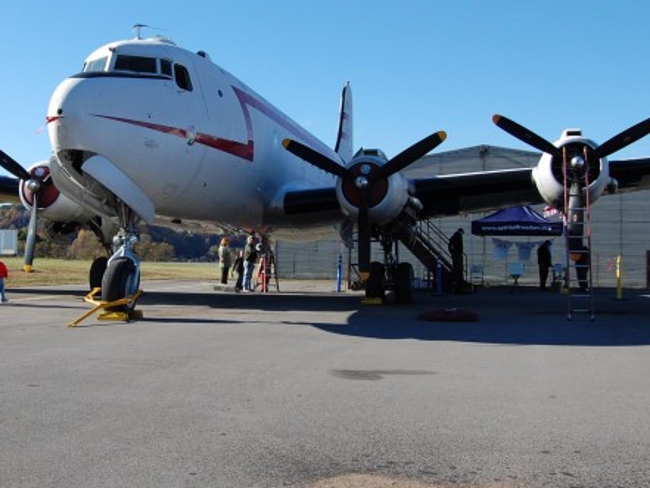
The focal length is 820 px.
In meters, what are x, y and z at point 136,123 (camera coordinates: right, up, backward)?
(-3.48, 2.23, -14.81)

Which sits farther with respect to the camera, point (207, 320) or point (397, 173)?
point (397, 173)

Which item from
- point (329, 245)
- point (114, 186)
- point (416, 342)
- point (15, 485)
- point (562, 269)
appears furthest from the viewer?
point (329, 245)

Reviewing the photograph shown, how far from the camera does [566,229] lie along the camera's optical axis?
1755cm

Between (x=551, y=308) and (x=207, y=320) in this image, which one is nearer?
(x=207, y=320)

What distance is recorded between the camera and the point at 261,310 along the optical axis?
1821 centimetres

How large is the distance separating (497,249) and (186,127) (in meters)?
28.1

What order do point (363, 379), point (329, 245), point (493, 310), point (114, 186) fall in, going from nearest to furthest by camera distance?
1. point (363, 379)
2. point (114, 186)
3. point (493, 310)
4. point (329, 245)

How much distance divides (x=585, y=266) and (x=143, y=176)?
8.85 metres

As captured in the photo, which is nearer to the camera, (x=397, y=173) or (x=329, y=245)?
(x=397, y=173)

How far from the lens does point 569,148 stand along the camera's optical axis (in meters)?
18.3

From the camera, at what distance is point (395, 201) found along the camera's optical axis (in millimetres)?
19745

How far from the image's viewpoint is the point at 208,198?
60.8ft

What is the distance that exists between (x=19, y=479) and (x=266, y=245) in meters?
24.0

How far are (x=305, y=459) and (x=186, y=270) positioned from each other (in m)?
56.1

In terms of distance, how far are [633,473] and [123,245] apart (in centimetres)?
1149

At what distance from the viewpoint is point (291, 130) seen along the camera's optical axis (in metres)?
24.5

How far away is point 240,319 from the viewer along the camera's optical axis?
15.6 metres

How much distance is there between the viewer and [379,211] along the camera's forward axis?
19604 mm

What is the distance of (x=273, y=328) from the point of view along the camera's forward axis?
13.8 metres

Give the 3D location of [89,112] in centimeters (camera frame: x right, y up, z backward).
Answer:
(-413, 230, -1401)

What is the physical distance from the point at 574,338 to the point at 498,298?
13.6 metres

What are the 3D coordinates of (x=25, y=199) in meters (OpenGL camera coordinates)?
(-8.73, 1.28, -23.22)
